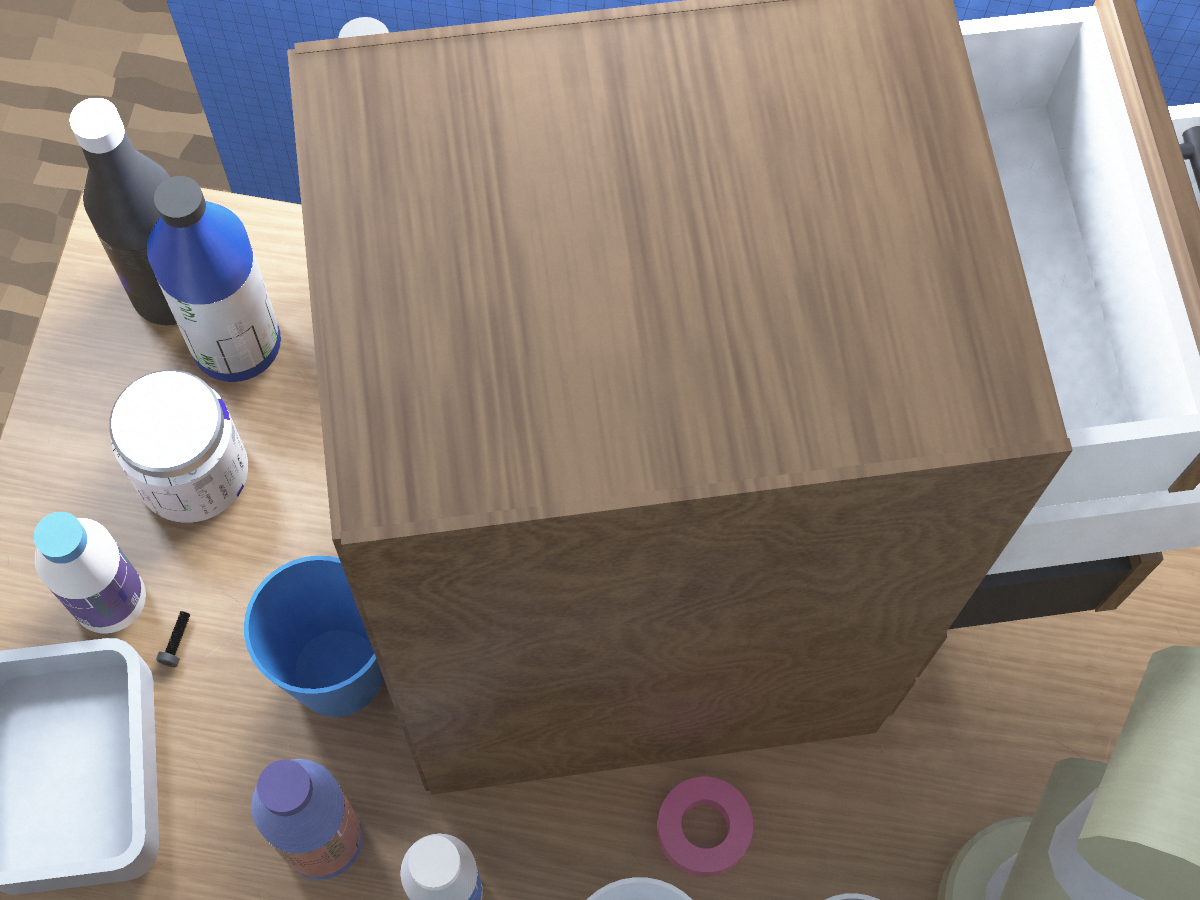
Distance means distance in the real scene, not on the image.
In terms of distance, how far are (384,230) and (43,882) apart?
1.893ft

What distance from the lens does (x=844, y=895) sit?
1077 mm

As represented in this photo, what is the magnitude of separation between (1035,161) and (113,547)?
0.625 m

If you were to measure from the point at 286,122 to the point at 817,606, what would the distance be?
0.934m

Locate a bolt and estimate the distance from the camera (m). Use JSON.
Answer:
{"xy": [174, 642], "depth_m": 1.211}

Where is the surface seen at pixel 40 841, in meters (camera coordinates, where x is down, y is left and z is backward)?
(0.256, 0.367, -1.166)

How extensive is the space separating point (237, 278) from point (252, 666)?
26.4 centimetres

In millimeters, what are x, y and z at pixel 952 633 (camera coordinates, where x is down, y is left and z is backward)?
(127, -244, -1233)

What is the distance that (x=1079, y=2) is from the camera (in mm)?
1294

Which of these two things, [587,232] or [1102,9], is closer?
[587,232]

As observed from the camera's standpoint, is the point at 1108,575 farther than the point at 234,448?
No

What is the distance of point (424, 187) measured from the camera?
0.778 m

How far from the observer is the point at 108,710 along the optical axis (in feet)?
3.936

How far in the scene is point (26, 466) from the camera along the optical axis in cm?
126.8

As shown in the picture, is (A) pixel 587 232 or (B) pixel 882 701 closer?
(A) pixel 587 232

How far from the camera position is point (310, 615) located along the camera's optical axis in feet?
3.907

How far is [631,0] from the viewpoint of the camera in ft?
4.550

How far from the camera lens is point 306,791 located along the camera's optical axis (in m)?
1.013
